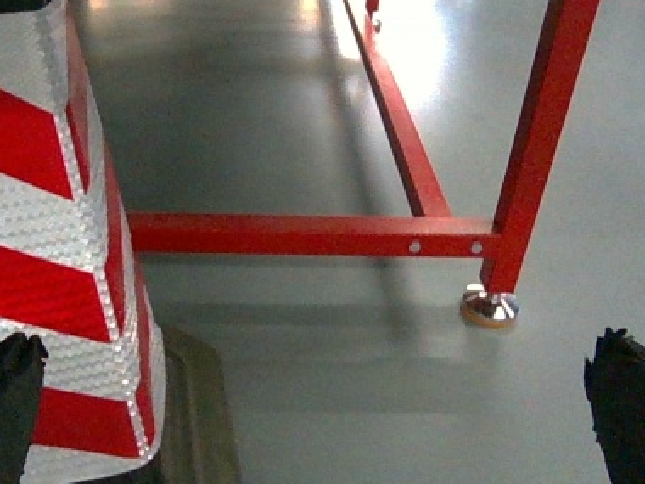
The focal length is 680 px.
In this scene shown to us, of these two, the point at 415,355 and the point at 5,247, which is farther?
the point at 415,355

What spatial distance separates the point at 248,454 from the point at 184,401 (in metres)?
0.096

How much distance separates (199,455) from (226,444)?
0.034 m

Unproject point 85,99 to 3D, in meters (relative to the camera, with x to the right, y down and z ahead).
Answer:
(-0.192, -0.116, 0.530)

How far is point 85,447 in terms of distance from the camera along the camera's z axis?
0.601 metres

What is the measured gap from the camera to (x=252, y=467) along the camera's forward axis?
77.4 cm

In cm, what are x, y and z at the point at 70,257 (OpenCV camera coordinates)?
(-19.7, 1.2, 51.4)

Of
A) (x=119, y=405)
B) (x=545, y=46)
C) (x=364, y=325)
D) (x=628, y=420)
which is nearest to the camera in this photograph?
(x=628, y=420)

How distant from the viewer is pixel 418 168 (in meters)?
1.059

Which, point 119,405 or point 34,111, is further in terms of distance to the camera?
point 119,405

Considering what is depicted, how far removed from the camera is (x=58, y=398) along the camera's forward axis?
1.872ft

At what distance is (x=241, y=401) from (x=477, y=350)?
33.5 centimetres

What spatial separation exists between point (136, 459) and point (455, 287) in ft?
1.955

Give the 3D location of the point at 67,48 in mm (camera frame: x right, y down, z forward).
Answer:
(-187, -142, 473)

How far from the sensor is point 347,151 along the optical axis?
4.644 feet

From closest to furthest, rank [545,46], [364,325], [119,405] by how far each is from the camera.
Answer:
[119,405] → [545,46] → [364,325]

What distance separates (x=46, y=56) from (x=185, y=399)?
47.4 centimetres

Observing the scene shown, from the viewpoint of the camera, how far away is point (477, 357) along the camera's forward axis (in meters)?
0.951

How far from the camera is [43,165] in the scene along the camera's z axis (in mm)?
475

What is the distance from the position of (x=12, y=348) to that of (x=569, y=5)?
745 millimetres

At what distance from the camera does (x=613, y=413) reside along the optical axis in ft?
0.362

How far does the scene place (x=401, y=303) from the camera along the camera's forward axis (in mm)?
1033

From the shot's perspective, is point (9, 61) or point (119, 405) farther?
point (119, 405)
